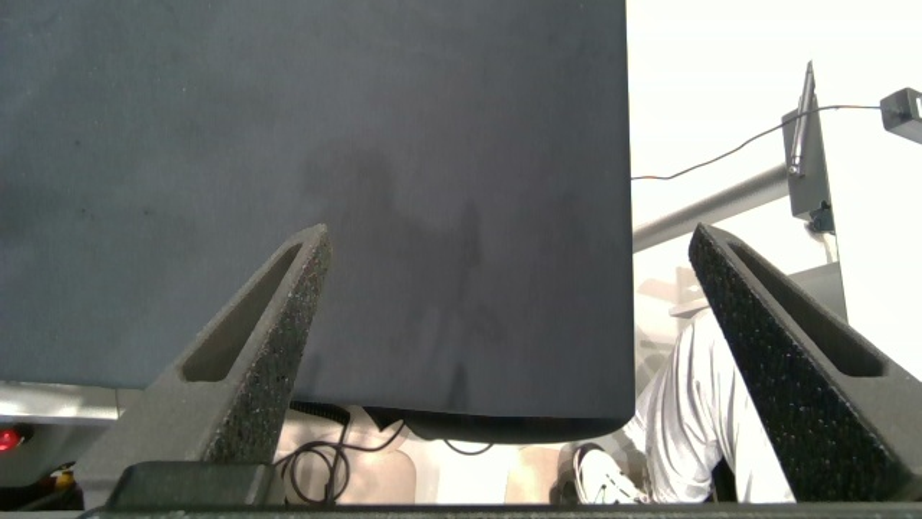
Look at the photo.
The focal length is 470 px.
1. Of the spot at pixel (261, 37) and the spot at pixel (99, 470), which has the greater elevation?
spot at pixel (99, 470)
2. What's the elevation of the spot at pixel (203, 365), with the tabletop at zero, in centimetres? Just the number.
23.8
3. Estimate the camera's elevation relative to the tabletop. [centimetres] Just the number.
33.2
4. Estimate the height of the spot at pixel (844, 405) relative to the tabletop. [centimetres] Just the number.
28.0
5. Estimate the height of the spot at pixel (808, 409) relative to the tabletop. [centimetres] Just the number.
27.2
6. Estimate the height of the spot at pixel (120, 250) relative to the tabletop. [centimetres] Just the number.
0.0
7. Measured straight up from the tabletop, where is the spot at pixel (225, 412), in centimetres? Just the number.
24.9
